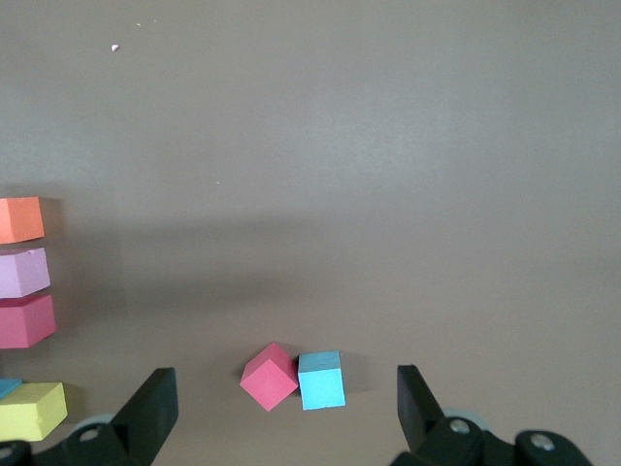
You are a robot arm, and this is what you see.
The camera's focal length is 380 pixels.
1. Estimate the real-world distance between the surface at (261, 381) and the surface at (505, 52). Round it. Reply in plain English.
Going straight from the surface at (261, 381) to the surface at (505, 52) covers 0.57 meters.
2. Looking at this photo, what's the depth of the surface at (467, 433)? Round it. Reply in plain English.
Relative to the camera, the surface at (467, 433) sits at a depth of 0.10 meters.
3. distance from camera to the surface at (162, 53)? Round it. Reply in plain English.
The surface at (162, 53) has a depth from the camera of 0.52 meters.
